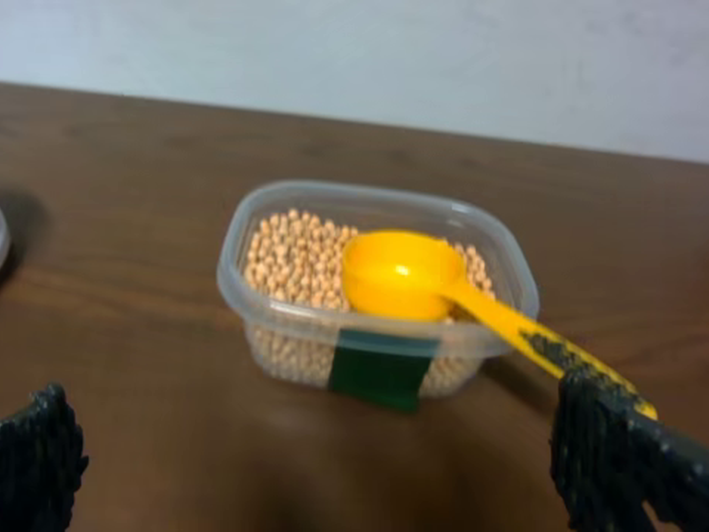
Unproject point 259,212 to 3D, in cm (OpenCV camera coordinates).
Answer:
(-5.6, -3.1, 27.4)

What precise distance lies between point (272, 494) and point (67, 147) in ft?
1.290

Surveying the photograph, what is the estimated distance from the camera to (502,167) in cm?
52.0

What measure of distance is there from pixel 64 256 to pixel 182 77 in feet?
0.971

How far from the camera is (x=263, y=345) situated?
0.787 ft

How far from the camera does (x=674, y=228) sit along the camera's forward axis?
46.8cm

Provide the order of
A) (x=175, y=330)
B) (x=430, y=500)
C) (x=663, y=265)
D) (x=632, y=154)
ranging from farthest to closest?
(x=632, y=154) → (x=663, y=265) → (x=175, y=330) → (x=430, y=500)

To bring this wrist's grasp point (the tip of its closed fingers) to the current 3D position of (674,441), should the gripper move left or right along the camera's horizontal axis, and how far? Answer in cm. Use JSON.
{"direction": "right", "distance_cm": 5.6}

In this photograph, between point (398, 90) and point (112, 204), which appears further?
point (398, 90)

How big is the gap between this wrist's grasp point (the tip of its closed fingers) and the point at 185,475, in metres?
0.154

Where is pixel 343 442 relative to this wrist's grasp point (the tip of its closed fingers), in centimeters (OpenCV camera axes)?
(0.4, 5.5, 15.0)

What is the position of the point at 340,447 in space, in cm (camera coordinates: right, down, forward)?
(-0.8, 9.1, 24.2)

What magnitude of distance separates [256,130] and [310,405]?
13.78 inches

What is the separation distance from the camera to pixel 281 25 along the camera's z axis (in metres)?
0.498

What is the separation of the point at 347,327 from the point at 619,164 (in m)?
0.488

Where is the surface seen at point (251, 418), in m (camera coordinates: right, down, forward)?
(-0.054, 0.080, 0.246)

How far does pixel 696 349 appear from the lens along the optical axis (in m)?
0.340

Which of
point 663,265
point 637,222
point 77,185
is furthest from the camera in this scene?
point 637,222

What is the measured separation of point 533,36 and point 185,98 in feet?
1.272

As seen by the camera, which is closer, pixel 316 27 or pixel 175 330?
pixel 175 330

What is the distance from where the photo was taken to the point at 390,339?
8.47 inches

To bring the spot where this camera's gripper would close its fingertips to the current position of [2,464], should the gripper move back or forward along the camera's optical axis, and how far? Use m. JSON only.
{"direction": "back", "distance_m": 0.027}

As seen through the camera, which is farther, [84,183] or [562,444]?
[84,183]

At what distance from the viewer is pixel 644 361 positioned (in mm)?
323

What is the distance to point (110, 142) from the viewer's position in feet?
1.484

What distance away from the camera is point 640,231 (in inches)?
17.87

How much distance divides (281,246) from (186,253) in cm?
10.8
